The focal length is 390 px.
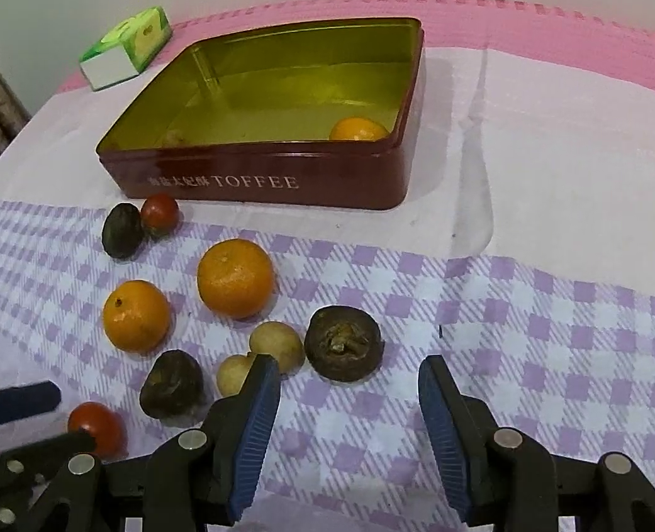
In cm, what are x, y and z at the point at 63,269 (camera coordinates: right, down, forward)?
(-21.7, 0.3, 26.5)

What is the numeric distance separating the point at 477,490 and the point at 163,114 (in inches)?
14.87

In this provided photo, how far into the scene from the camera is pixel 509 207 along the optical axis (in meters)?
0.209

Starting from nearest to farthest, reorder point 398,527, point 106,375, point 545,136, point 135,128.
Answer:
point 398,527
point 106,375
point 545,136
point 135,128

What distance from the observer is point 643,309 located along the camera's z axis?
15.8cm

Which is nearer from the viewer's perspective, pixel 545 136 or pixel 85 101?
pixel 545 136

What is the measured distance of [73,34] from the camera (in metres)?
0.602

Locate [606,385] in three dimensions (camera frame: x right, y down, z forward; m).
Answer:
(0.133, 0.058, 0.144)

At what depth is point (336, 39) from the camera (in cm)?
30.9

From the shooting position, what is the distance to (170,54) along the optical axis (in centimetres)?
46.6

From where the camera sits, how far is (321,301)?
0.204 meters

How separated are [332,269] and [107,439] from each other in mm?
157

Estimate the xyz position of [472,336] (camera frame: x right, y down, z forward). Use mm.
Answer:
(67, 33, 168)

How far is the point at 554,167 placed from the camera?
0.220 metres

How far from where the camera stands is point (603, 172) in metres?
0.211

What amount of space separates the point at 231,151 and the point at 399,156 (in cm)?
9.7

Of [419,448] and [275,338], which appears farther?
[275,338]

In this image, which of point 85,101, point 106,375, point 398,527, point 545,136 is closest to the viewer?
point 398,527

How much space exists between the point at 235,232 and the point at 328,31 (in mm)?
207

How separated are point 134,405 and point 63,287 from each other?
0.131 metres

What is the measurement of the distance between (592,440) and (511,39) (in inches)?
14.76

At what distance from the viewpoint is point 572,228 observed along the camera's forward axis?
19.4 cm

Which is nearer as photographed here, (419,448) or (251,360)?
(419,448)
